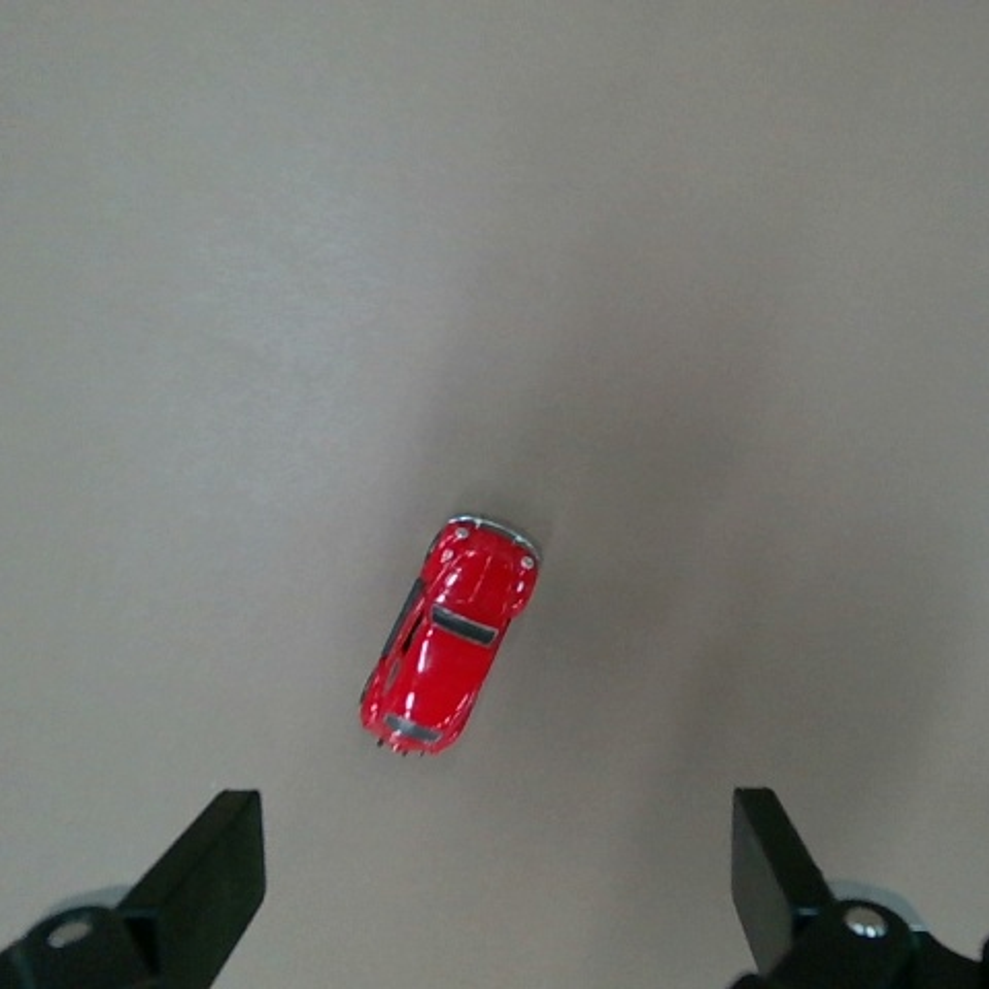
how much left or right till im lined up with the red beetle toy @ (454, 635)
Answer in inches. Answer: It comes to 1.2in to the left.
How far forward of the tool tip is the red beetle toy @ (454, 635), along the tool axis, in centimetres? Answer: 17.5cm more.
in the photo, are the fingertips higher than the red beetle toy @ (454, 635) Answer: No.
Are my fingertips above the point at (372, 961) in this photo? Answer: Yes.
